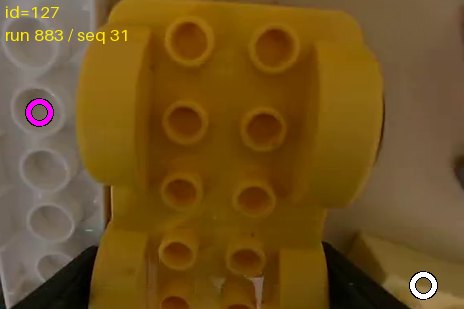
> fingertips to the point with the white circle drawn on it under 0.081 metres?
yes
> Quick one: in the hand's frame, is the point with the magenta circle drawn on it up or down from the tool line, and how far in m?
0.044 up
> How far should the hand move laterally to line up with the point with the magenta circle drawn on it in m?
0.043 to the left
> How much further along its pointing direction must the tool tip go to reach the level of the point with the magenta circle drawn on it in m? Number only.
0.007
